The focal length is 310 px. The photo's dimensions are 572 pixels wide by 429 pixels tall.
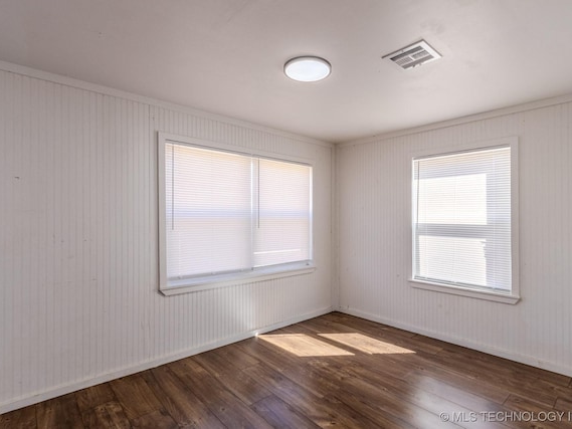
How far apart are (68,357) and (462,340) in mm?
3834

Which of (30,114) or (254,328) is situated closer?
(30,114)

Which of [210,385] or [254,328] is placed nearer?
[210,385]

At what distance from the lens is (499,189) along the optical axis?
320 cm

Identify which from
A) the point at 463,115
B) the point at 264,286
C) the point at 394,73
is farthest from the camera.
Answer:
the point at 264,286

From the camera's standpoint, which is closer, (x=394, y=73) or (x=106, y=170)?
(x=394, y=73)

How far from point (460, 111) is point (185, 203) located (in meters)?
3.04

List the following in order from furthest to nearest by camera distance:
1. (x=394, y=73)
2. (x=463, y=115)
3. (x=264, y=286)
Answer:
(x=264, y=286) > (x=463, y=115) > (x=394, y=73)

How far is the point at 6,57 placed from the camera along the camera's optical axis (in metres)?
2.31

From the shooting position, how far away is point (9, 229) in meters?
2.42

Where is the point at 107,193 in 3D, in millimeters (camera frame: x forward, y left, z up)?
(2834, 1565, 185)

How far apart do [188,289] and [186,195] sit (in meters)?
0.97

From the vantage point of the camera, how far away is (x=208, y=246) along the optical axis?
11.5ft

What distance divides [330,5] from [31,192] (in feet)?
8.26

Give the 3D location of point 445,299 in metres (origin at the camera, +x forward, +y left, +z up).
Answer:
(3.59, -1.87, -1.00)

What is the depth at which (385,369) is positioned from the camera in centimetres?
292

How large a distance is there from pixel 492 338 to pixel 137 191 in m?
3.87

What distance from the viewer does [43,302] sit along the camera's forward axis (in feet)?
8.32

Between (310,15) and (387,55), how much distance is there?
68 centimetres

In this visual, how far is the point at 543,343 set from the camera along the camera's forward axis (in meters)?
2.89

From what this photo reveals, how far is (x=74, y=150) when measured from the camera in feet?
8.80

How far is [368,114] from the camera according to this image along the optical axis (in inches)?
133

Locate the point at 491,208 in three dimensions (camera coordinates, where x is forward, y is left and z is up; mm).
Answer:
(3252, -2183, 64)
